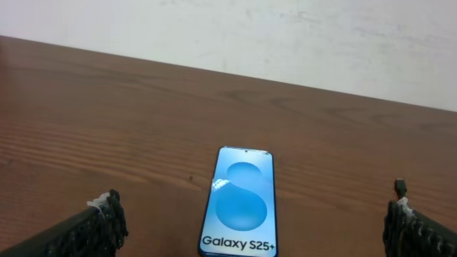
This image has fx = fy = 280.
How far should you strafe to line up with the phone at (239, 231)? Report lengths in cm. Answer: left: 1.7
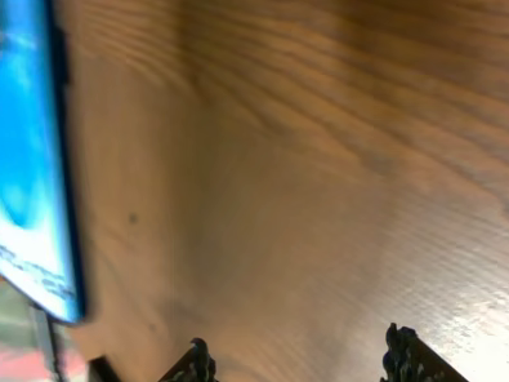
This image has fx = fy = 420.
How far should you strafe to line up with the phone? Report lengths in cm. Answer: left: 7.9
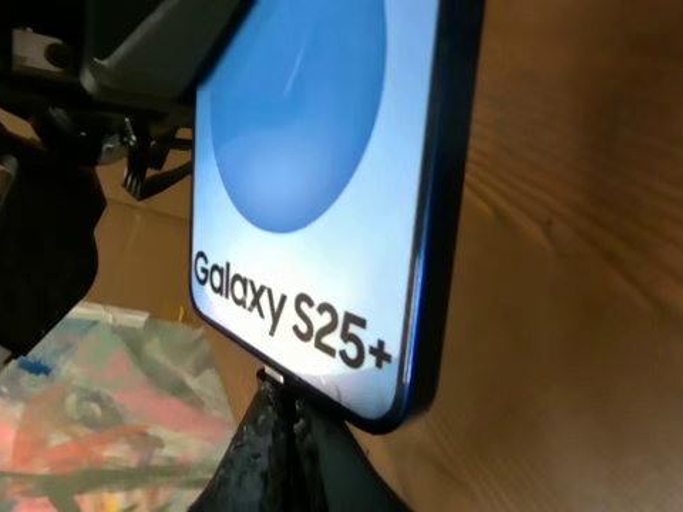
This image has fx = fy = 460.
How far should you strafe to line up with the phone? Report lengths in cm. Answer: right: 0.9
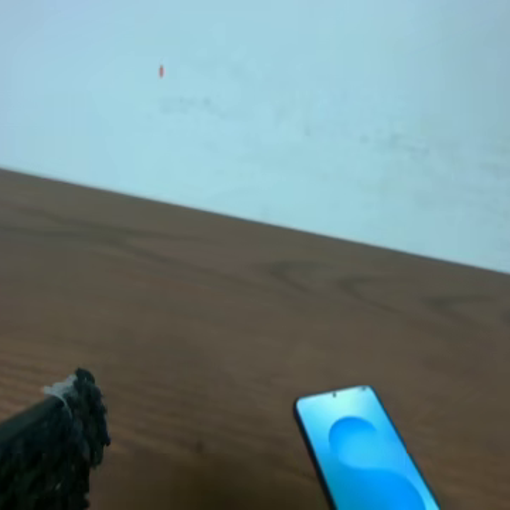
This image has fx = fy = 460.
How far should you strafe to line up with the phone? Report lengths in cm. Answer: right: 3.8
